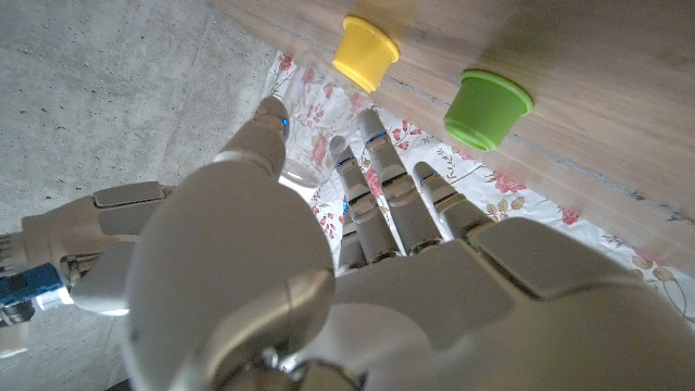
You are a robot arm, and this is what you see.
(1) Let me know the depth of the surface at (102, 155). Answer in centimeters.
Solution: approx. 62.0 centimeters
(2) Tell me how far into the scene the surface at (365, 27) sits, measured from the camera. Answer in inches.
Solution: approx. 7.2 inches
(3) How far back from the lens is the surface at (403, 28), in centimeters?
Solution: approx. 15.8 centimeters
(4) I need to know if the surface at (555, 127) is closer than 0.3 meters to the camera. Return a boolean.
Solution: true
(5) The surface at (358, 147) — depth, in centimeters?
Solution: approx. 61.1 centimeters
